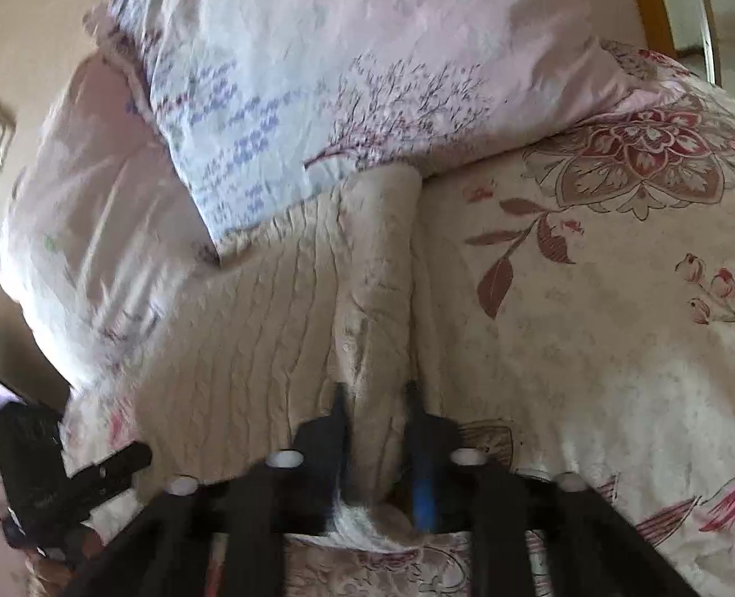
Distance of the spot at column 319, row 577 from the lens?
12.1 cm
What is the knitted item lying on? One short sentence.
The knitted item is lying on the floral bedspread, next to the pillows.
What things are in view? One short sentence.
Two pillows, a cream cable-knit garment or cloth, a floral bedspread and black gripper parts are in view.
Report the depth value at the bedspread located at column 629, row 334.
11.7 cm
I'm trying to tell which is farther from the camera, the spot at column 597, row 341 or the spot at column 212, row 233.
the spot at column 212, row 233
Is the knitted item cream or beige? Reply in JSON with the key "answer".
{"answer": "yes"}
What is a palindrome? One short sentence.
A palindrome is a word or phrase that reads the same forwards and backwards.
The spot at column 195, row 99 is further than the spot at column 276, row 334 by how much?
4.2 cm
